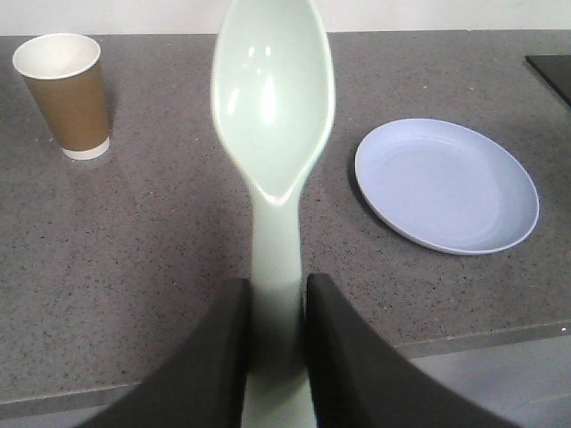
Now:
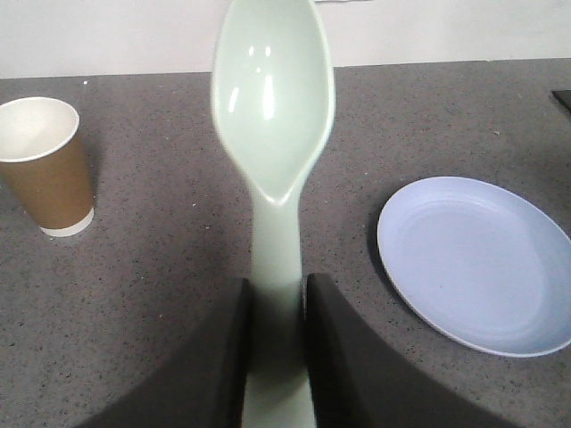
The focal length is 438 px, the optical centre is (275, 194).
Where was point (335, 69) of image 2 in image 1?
[327, 34]
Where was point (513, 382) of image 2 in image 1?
[466, 277]
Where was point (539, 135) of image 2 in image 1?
[509, 92]
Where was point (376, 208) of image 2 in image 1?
[356, 145]
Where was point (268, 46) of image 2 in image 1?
moved
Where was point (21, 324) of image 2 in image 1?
[49, 222]
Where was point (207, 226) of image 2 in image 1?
[208, 156]
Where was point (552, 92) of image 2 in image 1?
[526, 57]
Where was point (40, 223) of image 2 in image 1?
[62, 144]
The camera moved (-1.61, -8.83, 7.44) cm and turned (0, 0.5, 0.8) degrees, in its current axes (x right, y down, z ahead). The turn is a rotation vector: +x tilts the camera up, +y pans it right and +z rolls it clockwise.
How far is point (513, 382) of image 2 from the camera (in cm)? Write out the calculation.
Match in image 1: (466, 277)
Lens distortion: small
Without the rotation = (466, 277) rotated by (0, -0.5, -0.8) degrees = (463, 274)
Shift in y = 274 - 382 = -108 px
Pixels from centre = 274 - 194 = 80 px
Depth = (focal length * move down - pixels from centre * move ahead) / shift = (438 * (-8.83) - 80 * 7.44) / (-108) = (-3867.54 - 595.2) / (-108) = -4462.74 / (-108) = 41.3 cm
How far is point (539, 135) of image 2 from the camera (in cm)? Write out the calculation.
Match in image 1: (509, 92)
Lens distortion: small
Without the rotation = (509, 92) rotated by (0, -0.5, -0.8) degrees = (503, 89)
Shift in y = 89 - 135 = -46 px
Pixels from centre = 89 - 194 = -105 px
Depth = (focal length * move down - pixels from centre * move ahead) / shift = (438 * (-8.83) - (-105) * 7.44) / (-46) = (-3867.54 - (-781.2)) / (-46) = -3086.34 / (-46) = 67.1 cm
